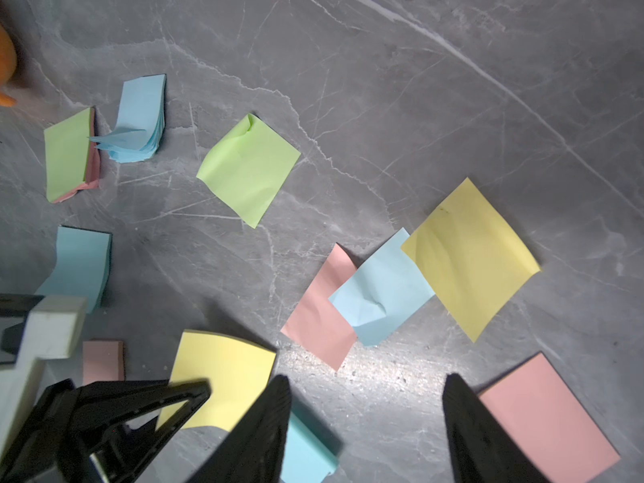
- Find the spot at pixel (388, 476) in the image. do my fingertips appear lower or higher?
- Higher
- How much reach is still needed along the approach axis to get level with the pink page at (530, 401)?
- ~5.8 cm
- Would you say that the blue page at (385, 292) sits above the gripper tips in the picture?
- Yes
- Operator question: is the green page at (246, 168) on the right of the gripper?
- No
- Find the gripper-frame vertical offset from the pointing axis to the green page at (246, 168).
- Up 3.1 cm
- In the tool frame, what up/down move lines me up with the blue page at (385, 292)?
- Down 4.1 cm
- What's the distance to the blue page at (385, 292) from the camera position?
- ~20.7 cm
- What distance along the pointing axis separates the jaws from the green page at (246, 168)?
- ~17.4 cm
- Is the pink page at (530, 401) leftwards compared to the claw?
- No
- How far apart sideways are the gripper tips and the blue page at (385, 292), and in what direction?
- Right 1.9 cm
